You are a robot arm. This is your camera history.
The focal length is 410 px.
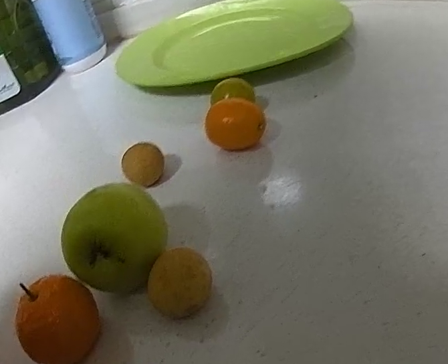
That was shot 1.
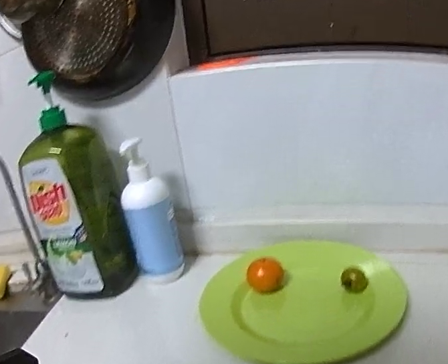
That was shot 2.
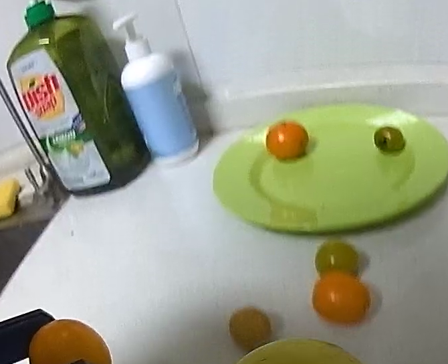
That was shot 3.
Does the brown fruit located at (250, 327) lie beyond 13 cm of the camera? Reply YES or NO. YES.
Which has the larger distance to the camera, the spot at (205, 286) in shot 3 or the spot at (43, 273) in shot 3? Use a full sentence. Between the spot at (205, 286) in shot 3 and the spot at (43, 273) in shot 3, the greater distance from the camera belongs to the spot at (43, 273) in shot 3.
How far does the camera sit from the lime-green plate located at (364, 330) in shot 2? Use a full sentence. The distance between the lens and the lime-green plate located at (364, 330) in shot 2 is 35.2 cm.
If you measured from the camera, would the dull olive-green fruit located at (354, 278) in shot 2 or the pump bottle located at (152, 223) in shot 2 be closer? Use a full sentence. Comparing the dull olive-green fruit located at (354, 278) in shot 2 and the pump bottle located at (152, 223) in shot 2, the smaller distance from the camera belongs to the dull olive-green fruit.
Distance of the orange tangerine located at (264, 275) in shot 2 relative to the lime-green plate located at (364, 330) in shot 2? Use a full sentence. Taking depth into account, the lime-green plate located at (364, 330) in shot 2 and the orange tangerine located at (264, 275) in shot 2 are 13.2 cm apart.
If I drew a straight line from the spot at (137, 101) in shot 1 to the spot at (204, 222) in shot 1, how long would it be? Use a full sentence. A straight line from the spot at (137, 101) in shot 1 to the spot at (204, 222) in shot 1 would be 17.7 cm long.
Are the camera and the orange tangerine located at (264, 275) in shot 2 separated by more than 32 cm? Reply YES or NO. YES.
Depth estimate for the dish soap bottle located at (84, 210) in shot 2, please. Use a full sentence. The camera is separated from the dish soap bottle located at (84, 210) in shot 2 by 47.6 cm.
